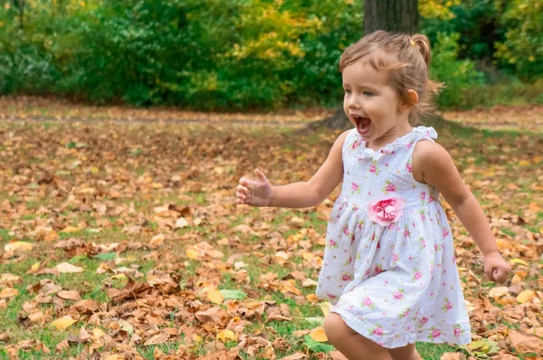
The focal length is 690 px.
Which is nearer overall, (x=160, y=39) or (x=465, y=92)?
(x=160, y=39)

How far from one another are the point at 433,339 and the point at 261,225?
3.50 m

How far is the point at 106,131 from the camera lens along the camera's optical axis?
43.7 ft

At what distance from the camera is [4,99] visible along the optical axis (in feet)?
67.7

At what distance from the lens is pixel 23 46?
22328 millimetres

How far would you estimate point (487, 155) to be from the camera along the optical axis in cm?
998

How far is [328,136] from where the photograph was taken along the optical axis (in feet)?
36.9

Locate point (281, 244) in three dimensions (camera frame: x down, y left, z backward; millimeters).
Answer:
(496, -73, -5328)

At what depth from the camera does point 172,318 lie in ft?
11.8

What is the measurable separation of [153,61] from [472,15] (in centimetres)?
1280

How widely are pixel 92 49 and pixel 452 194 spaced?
19.1m

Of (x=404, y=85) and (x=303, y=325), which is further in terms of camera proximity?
(x=303, y=325)

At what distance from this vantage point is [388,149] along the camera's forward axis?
2.52 m

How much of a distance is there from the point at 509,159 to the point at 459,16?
698 inches

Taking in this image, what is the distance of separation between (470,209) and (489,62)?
83.4 feet

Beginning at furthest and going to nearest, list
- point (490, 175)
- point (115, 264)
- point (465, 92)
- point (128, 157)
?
point (465, 92), point (128, 157), point (490, 175), point (115, 264)

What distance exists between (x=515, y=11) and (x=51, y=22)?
14658mm

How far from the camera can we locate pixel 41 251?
5.02m

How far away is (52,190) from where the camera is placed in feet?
24.8

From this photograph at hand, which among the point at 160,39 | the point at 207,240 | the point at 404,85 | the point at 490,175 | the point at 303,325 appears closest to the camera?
the point at 404,85

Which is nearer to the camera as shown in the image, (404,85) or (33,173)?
(404,85)

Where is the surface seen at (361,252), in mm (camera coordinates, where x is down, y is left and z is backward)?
(264, -326, -2518)

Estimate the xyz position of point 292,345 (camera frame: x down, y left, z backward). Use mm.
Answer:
(785, -101, -3283)
